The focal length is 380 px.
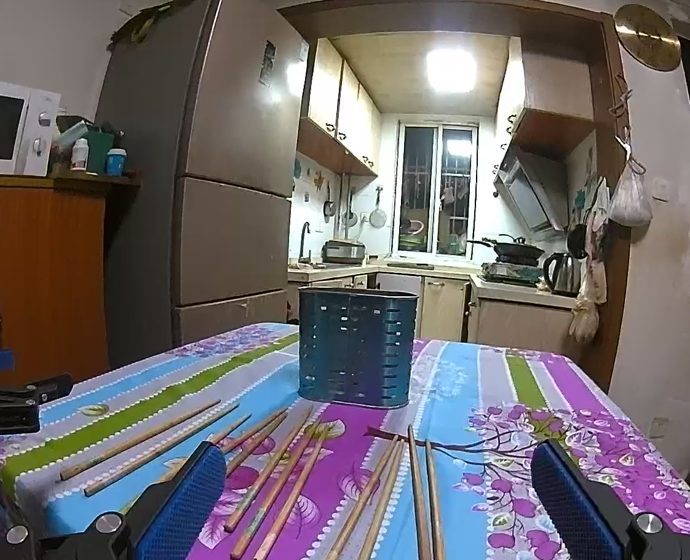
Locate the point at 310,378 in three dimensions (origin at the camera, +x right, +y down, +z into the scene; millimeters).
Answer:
(-45, 127, 480)

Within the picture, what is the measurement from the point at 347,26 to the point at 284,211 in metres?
1.099

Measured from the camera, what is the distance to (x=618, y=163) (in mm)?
1164

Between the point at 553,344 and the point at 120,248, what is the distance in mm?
1766

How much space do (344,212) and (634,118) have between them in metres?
2.856

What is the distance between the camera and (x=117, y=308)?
1.069m

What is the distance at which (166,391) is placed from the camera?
46.8cm

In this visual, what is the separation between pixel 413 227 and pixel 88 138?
3209mm

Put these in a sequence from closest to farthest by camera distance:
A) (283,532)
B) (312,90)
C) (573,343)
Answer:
(283,532) → (573,343) → (312,90)

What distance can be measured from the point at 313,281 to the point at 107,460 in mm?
1667

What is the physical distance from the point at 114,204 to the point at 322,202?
2.419 m

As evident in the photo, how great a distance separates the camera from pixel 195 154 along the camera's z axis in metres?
0.946

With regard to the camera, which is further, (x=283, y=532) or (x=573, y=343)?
(x=573, y=343)

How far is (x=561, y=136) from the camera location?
5.740 ft

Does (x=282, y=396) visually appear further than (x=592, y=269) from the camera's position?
No

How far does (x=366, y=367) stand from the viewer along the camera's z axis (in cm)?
45.6

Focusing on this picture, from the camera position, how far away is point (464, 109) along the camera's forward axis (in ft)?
10.563

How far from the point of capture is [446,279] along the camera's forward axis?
3046 mm

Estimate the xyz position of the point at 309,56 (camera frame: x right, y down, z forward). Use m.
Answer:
(-0.235, -1.361, 2.008)

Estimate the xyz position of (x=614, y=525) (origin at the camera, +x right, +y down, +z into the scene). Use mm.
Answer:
(60, 53, 55)

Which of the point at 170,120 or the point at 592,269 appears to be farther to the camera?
the point at 592,269

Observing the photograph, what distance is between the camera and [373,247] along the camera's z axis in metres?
3.705

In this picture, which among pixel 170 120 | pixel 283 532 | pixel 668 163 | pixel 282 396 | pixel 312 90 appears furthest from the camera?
pixel 312 90
